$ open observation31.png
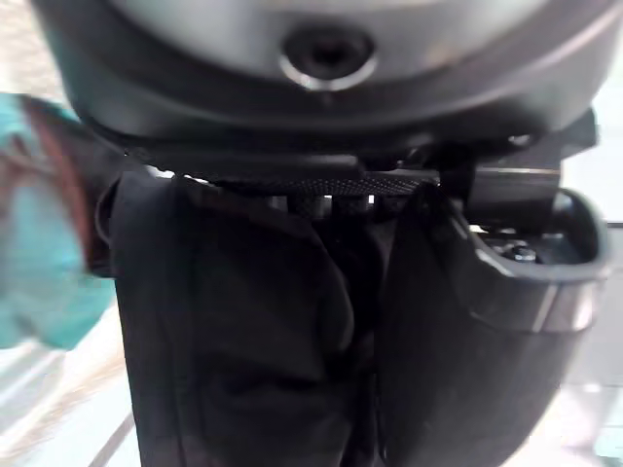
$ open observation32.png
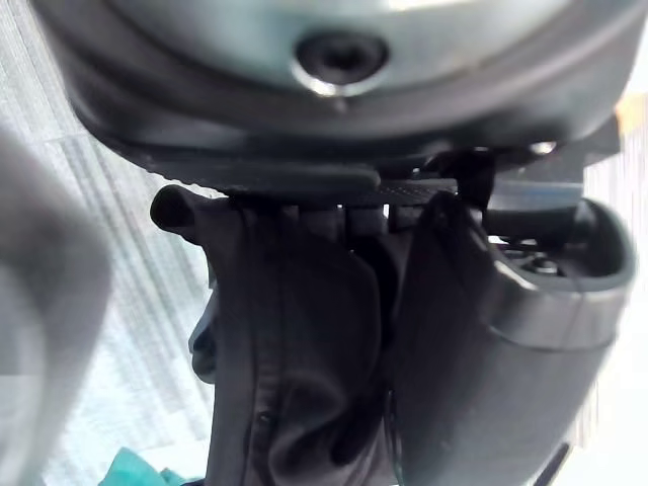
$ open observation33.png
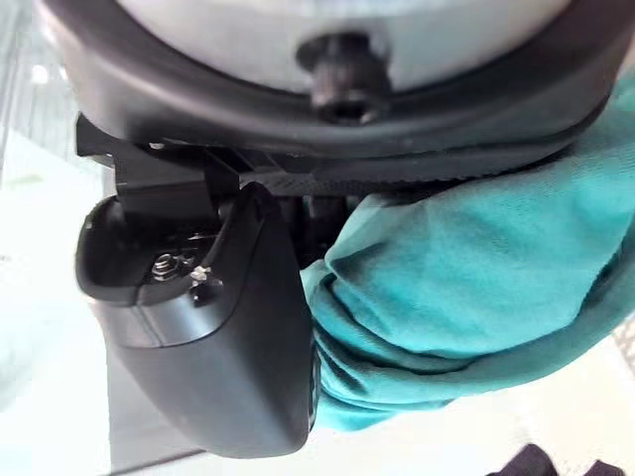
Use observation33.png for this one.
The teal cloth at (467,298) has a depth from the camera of 0.082 metres.
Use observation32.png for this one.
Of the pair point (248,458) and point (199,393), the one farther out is point (199,393).
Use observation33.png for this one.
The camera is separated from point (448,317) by 0.085 metres.
